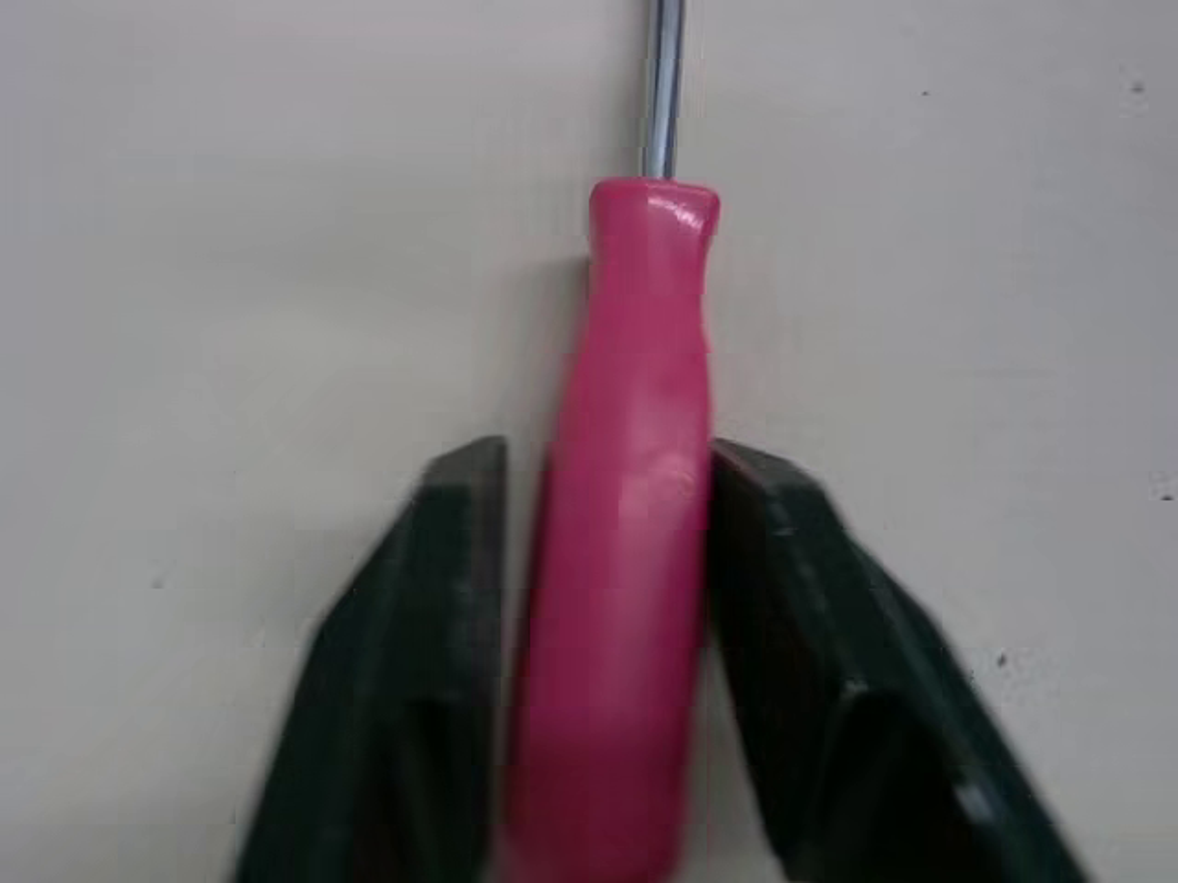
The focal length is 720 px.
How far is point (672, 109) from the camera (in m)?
0.11
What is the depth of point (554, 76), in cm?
11.3
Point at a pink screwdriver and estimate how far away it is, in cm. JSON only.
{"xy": [624, 552], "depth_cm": 8.0}
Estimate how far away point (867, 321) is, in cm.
10.6
